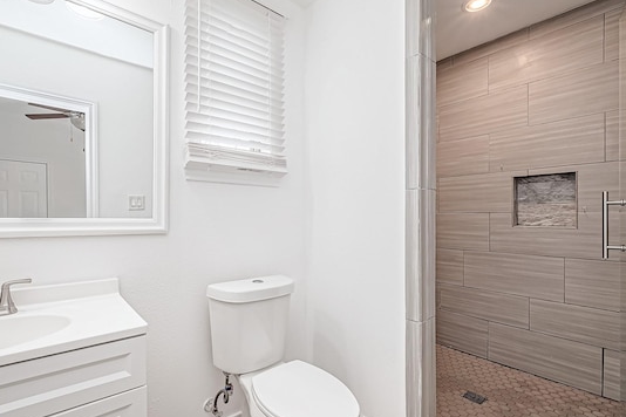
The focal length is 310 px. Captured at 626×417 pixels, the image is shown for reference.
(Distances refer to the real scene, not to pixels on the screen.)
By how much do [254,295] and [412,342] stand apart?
29.2 inches

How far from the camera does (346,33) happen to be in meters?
1.79

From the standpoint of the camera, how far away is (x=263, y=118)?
1.80 m

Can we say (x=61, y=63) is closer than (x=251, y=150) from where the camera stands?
Yes

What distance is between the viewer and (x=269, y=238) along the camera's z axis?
1.81 m

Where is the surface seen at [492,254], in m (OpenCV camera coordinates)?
(1.32, 0.35, 2.41)

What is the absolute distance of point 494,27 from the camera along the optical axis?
232 cm

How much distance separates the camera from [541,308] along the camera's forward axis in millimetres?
2189

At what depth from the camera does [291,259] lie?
1926 millimetres

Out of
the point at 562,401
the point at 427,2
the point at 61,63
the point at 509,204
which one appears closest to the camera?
the point at 61,63

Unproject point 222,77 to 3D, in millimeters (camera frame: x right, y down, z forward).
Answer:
(-476, -672, 1628)

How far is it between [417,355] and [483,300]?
1.31 meters

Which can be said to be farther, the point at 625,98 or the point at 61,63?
the point at 625,98

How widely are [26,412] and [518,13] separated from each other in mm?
3023

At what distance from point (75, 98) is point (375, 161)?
53.8 inches

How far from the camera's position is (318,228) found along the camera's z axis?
75.6 inches

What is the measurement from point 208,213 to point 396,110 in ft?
3.45

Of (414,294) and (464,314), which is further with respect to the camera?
(464,314)

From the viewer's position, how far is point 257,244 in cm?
175

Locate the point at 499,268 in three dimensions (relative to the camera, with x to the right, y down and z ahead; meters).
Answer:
(1.35, 0.45, 2.37)

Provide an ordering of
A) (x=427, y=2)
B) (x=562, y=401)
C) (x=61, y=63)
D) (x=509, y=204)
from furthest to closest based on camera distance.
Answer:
1. (x=509, y=204)
2. (x=562, y=401)
3. (x=427, y=2)
4. (x=61, y=63)

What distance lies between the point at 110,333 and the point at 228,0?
1.66 metres

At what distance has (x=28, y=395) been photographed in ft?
2.30
